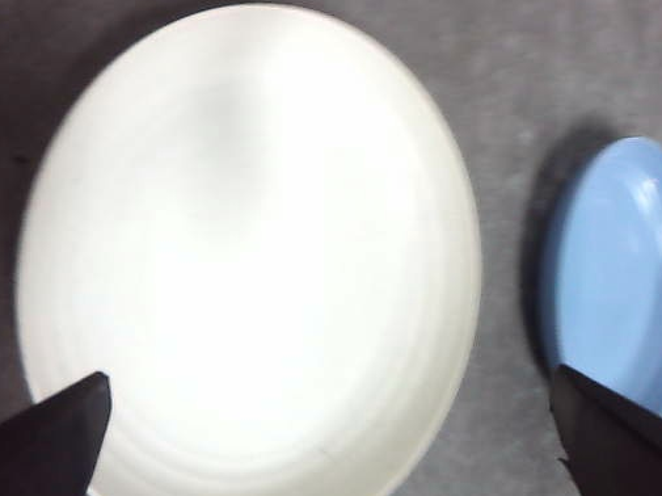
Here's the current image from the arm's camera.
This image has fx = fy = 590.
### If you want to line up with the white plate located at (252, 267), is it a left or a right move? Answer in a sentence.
From the hand's current position, the white plate located at (252, 267) is to the left.

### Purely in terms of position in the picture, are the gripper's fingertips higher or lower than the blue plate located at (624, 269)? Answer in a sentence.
The gripper's fingertips are lower in the picture.

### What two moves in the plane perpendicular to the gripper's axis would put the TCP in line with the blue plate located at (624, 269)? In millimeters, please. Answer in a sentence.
It's 204 mm to the right and 95 mm down in the gripper's frame.

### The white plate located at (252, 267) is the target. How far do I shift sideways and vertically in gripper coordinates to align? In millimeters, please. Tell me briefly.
Go 34 mm to the left and 23 mm down.

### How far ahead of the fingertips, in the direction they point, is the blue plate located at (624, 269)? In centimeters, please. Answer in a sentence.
Projected onto the approach axis, the distance from the fingertips to the blue plate located at (624, 269) comes to 28.5 cm.

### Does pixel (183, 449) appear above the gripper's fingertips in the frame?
No.

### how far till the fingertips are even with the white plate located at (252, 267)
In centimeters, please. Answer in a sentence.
Moving straight along its axis, the tool tip reaches the level of the white plate located at (252, 267) after 11.7 cm.

